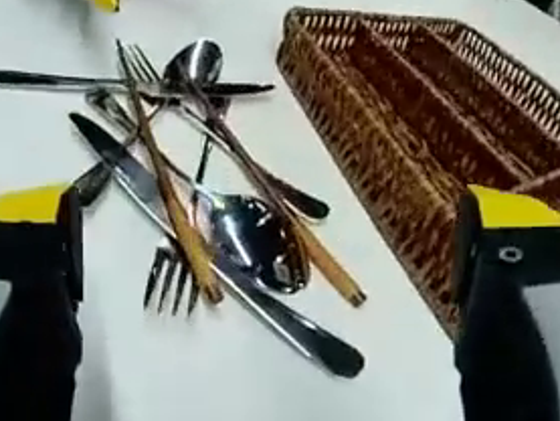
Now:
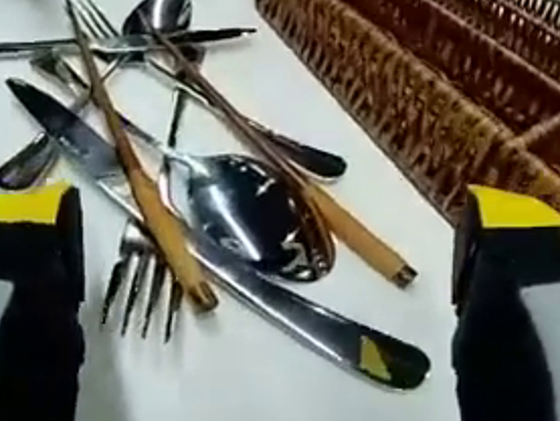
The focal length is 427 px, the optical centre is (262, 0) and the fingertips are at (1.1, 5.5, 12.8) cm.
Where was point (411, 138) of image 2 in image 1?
[383, 195]
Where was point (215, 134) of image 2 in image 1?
[232, 176]
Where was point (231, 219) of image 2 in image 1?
[238, 241]
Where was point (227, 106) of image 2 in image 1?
[243, 152]
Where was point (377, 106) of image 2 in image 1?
[361, 165]
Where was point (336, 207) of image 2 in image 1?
[315, 242]
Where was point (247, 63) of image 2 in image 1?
[264, 115]
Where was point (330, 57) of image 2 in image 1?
[332, 119]
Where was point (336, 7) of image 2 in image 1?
[340, 81]
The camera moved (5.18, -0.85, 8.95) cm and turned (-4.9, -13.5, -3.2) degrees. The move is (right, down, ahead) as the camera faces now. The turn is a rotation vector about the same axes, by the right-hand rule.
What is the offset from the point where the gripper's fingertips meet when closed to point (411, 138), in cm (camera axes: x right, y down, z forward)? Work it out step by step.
Match in image 1: (383, 195)
Lens distortion: too large to triangulate
Depth ≈ 18.8 cm
Right of the camera ≈ 7.1 cm
Down from the camera ≈ 6.6 cm
Offset = (right, down, depth) − fingertips = (7.1, 6.6, 18.8) − (1.1, 5.5, 12.8) = (6.0, 1.1, 6.0) cm
Between the fingers? no
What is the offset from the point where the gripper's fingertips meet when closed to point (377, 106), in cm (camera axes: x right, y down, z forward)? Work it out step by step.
Match in image 1: (361, 165)
Lens distortion: too large to triangulate
Depth ≈ 21.1 cm
Right of the camera ≈ 5.9 cm
Down from the camera ≈ 5.5 cm
Offset = (right, down, depth) − fingertips = (5.9, 5.5, 21.1) − (1.1, 5.5, 12.8) = (4.8, 0.0, 8.3) cm
Between the fingers? no
